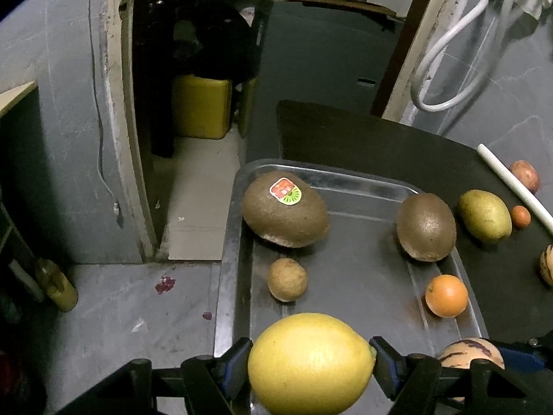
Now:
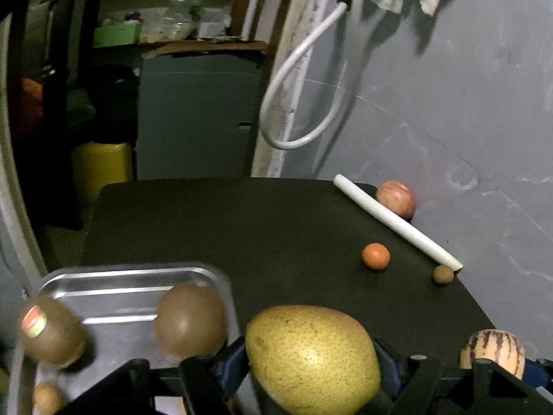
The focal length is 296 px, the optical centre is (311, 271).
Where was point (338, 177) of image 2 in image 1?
[481, 146]
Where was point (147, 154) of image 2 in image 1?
[264, 91]
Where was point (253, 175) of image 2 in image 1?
hidden
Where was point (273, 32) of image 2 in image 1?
[413, 3]
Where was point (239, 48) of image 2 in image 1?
[370, 10]
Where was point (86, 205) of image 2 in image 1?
[177, 134]
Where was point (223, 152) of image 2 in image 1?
[339, 103]
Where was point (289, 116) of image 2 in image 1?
[425, 82]
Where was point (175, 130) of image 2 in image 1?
[297, 73]
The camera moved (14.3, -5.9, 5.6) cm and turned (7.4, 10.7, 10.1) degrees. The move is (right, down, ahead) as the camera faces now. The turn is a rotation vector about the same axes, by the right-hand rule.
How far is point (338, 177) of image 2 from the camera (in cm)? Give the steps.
In image 1: (481, 146)
Lens distortion: too large to triangulate
Depth by eye: about 47.3 cm
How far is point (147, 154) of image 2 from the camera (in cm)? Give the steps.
In image 1: (264, 91)
Lens distortion: too large to triangulate
Depth by eye: about 87.5 cm
